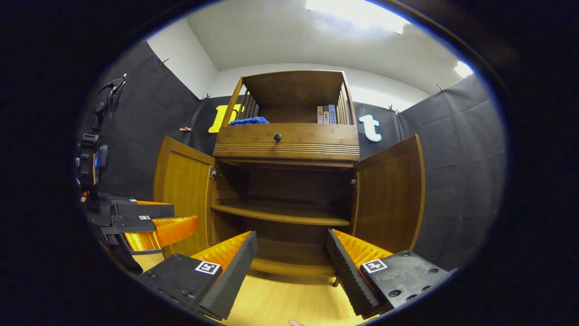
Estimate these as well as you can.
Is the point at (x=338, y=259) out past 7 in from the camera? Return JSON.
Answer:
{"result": false}
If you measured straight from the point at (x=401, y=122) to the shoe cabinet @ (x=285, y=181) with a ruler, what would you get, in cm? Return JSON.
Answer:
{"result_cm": 129.8}
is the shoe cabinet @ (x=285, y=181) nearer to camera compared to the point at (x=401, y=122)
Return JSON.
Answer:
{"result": true}
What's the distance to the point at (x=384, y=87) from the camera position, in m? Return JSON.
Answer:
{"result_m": 1.505}
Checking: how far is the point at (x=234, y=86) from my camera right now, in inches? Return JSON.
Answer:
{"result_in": 65.5}
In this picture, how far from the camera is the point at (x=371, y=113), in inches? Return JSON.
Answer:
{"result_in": 45.6}
